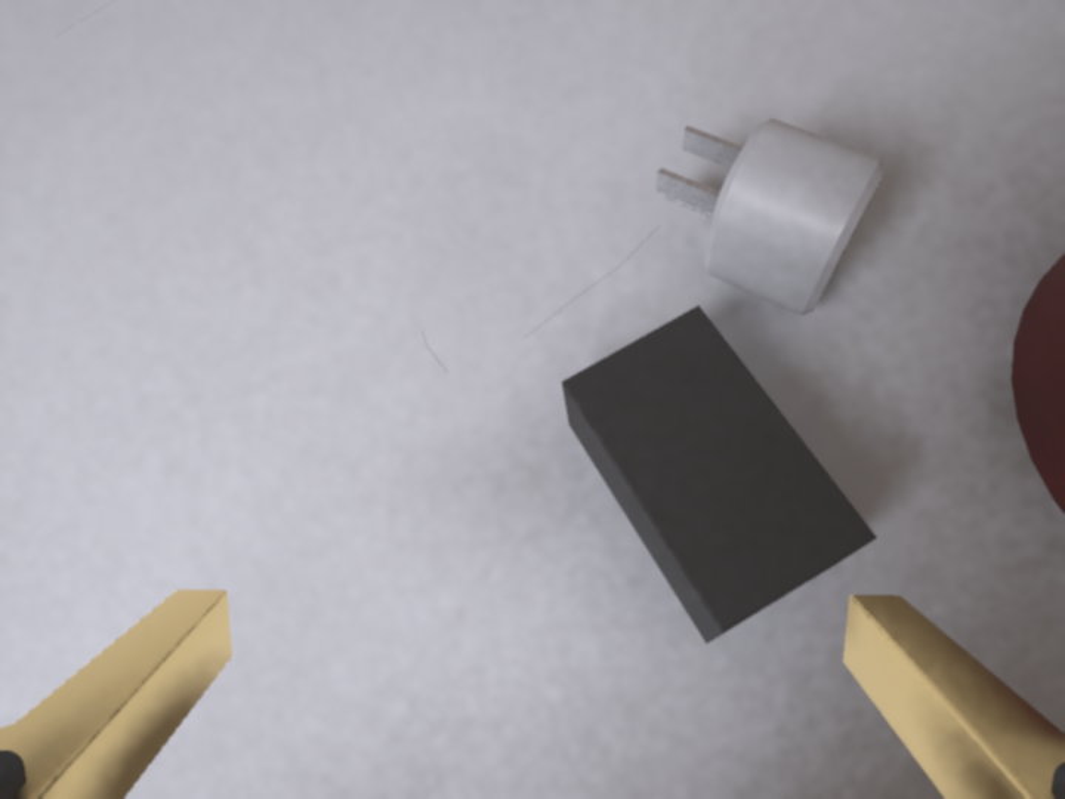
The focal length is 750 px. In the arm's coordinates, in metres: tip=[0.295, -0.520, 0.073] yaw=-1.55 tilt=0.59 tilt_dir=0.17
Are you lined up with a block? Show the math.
Block: at (710, 472)
Spot straight below the gripper: (564, 654)
Gap right in the picture ≈ 0.029 m
Gap up in the picture ≈ 0.029 m
Picture right, in the arm's axes = (cos(yaw), sin(yaw)) = (cos(-1.55), sin(-1.55)) = (0.021, -1.000)
Picture up, in the arm's axes = (-sin(yaw), cos(yaw)) = (1.000, 0.021)
Move = gap right × picture right + gap up × picture up = 0.029 × (0.021, -1.000) + 0.029 × (1.000, 0.021) = (0.030, -0.028) m
New position = tip + move = (0.295, -0.520) + (0.030, -0.028) = (0.325, -0.548) m
Distance to move = √(0.030² + (-0.028)²) = 0.041 m
Lined up (within 0.02 m)? 0.041 ≥ 0.02, so no
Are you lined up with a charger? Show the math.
Charger: at (778, 209)
Spot straight below the gripper: (564, 654)
Gap right in the picture ≈ 0.045 m
Gap up in the picture ≈ 0.080 m
Picture right, in the arm's axes = (cos(yaw), sin(yaw)) = (cos(-1.55), sin(-1.55)) = (0.021, -1.000)
Picture up, in the arm's axes = (-sin(yaw), cos(yaw)) = (1.000, 0.021)
Move = gap right × picture right + gap up × picture up = 0.045 × (0.021, -1.000) + 0.080 × (1.000, 0.021) = (0.081, -0.043) m
New position = tip + move = (0.295, -0.520) + (0.081, -0.043) = (0.376, -0.563) m
Distance to move = √(0.081² + (-0.043)²) = 0.092 m
Lined up (within 0.02 m)? 0.092 ≥ 0.02, so no
